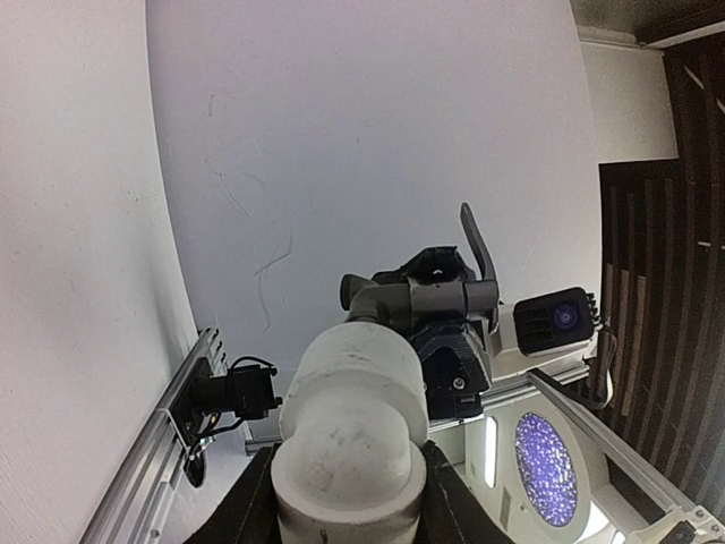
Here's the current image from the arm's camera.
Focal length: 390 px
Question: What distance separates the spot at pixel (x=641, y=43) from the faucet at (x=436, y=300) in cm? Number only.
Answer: 194.2

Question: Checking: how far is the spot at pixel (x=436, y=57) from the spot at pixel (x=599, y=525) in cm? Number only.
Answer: 318.3

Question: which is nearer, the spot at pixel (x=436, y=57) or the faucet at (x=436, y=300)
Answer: faucet at (x=436, y=300)

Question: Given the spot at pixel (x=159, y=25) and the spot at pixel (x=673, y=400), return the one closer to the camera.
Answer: spot at pixel (x=159, y=25)

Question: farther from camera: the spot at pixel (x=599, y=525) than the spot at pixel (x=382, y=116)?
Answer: yes

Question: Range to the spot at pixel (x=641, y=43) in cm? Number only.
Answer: 121.1

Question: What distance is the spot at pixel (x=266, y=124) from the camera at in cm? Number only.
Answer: 69.4

